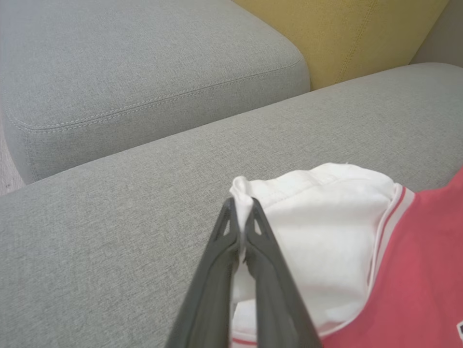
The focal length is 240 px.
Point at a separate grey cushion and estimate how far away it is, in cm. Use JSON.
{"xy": [149, 72], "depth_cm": 36.1}
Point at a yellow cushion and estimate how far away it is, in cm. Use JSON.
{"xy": [341, 34], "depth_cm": 46.9}
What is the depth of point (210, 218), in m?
0.19
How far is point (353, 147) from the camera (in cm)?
25.5
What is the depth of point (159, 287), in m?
0.16
